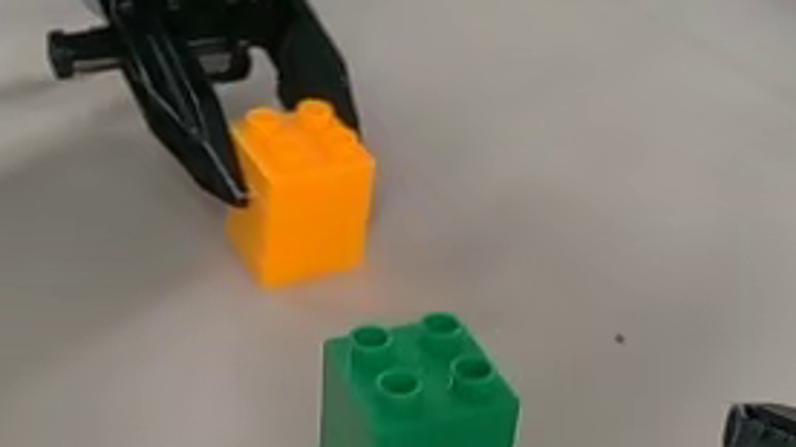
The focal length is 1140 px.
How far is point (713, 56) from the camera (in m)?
0.465
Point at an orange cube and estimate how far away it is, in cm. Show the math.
Position in the image: (301, 229)
Edge pixels: (301, 105), (301, 281)
Apparent size = 281 - 105 = 176 px
Physical size: about 5.1 cm
Distance = focal length * physical size / apparent size = 1140 * 5.1 / 176 = 33.0 cm
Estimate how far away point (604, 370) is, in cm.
29.5
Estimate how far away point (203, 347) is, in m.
0.303
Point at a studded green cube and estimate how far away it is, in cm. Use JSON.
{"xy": [416, 431], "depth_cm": 22.5}
